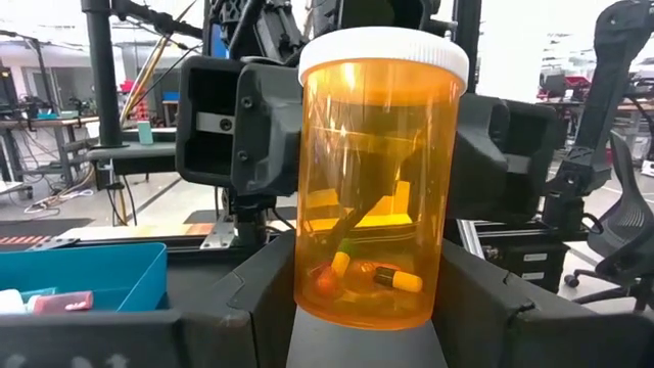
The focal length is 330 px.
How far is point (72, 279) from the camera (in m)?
0.464
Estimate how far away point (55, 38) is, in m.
3.536
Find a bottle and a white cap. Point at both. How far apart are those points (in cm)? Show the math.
Bottle: pixel (384, 73), depth ≈ 7.4 cm
White cap: pixel (362, 42), depth ≈ 7.4 cm
Offset in the image plane ≈ 0.9 cm
Depth offset = 7.4 - 7.4 = 0.0 cm
Total distance = sqrt(offset in the image plane^2 + depth offset^2) = sqrt(0.9^2 + 0.0^2) = 0.9 cm
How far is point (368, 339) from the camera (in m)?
0.378
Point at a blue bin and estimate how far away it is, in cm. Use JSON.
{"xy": [119, 271], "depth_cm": 47.0}
